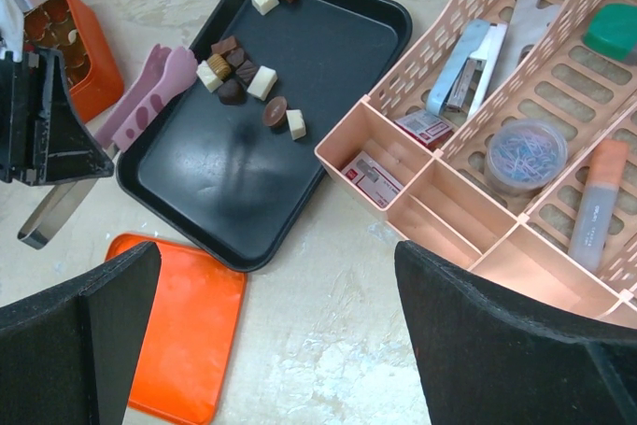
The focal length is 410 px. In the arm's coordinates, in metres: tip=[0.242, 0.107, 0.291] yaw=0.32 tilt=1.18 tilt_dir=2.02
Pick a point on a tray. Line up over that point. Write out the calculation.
Tray: at (221, 175)
Going straight down, the gripper lands at: (364, 292)
Gap right in the image ≈ -0.160 m
Gap up in the image ≈ 0.140 m
Image right, in the arm's axes = (cos(yaw), sin(yaw)) = (cos(0.32), sin(0.32)) = (0.949, 0.315)
Image up, in the arm's axes = (-sin(yaw), cos(yaw)) = (-0.315, 0.949)
Move = gap right × image right + gap up × image up = -0.160 × (0.949, 0.315) + 0.140 × (-0.315, 0.949) = (-0.196, 0.082) m
New position = tip + move = (0.242, 0.107) + (-0.196, 0.082) = (0.046, 0.189) m
Length of the move = √((-0.196)² + 0.082²) = 0.212 m
Already lined up (within 0.02 m)? 0.212 ≥ 0.02, so no
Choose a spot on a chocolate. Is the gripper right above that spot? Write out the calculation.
Chocolate: at (274, 117)
Going straight down, the gripper lands at: (364, 292)
Gap right in the image ≈ -0.088 m
Gap up in the image ≈ 0.196 m
Image right, in the arm's axes = (cos(yaw), sin(yaw)) = (cos(0.32), sin(0.32)) = (0.949, 0.315)
Image up, in the arm's axes = (-sin(yaw), cos(yaw)) = (-0.315, 0.949)
Move = gap right × image right + gap up × image up = -0.088 × (0.949, 0.315) + 0.196 × (-0.315, 0.949) = (-0.145, 0.158) m
New position = tip + move = (0.242, 0.107) + (-0.145, 0.158) = (0.097, 0.265) m
Length of the move = √((-0.145)² + 0.158²) = 0.214 m
Lined up (within 0.02 m)? 0.214 ≥ 0.02, so no
